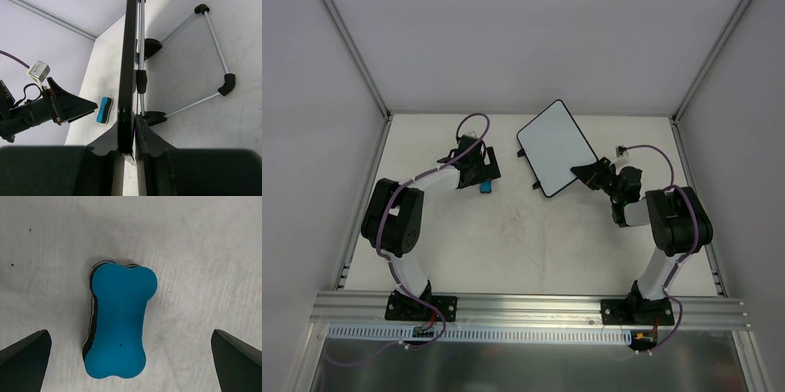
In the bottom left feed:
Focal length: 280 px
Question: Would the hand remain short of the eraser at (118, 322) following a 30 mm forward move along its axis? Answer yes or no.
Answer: no

